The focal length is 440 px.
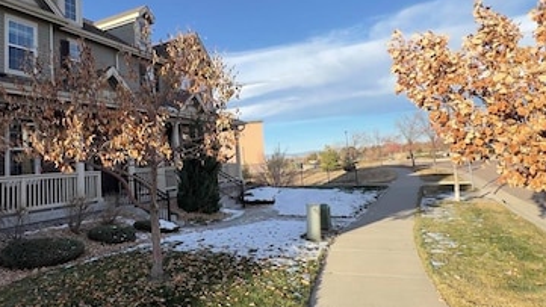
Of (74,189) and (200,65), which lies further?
(74,189)

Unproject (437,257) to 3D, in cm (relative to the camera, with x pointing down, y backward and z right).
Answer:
(188, -891, 294)

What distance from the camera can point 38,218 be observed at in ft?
33.7

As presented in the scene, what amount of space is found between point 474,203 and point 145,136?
14.3 metres

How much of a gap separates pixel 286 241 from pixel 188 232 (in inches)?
103

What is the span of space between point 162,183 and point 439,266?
978cm

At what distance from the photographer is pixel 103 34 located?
16946 mm

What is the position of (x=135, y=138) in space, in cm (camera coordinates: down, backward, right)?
(-21, -592, -191)

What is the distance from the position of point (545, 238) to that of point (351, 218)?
4858mm

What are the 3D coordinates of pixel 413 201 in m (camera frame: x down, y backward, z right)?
(1.76, -17.96, 5.15)

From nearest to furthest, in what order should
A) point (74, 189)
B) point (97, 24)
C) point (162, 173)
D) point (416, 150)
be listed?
point (74, 189), point (162, 173), point (97, 24), point (416, 150)

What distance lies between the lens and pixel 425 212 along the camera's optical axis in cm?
1509

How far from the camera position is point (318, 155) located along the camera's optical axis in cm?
4405

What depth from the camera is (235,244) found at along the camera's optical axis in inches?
383

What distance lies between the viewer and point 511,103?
20.8 ft

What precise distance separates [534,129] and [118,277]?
6142 mm

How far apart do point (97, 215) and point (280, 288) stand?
707 centimetres

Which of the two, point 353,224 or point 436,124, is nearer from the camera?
point 436,124

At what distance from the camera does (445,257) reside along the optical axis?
8927mm

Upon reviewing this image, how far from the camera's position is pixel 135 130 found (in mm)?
5870

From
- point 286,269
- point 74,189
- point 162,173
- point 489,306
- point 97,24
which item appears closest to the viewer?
point 489,306

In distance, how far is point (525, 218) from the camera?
1419 cm

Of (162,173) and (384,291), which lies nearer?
(384,291)
